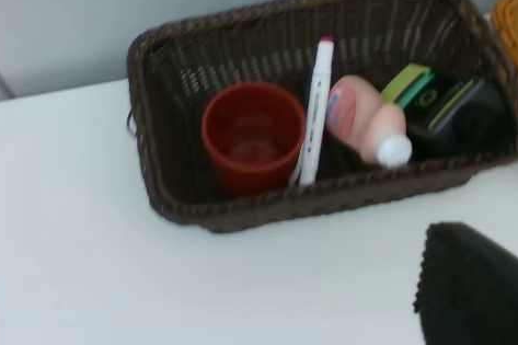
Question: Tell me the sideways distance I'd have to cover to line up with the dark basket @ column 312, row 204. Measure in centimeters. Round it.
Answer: It comes to 9 cm to the right.

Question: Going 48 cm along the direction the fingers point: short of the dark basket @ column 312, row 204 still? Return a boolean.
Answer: false

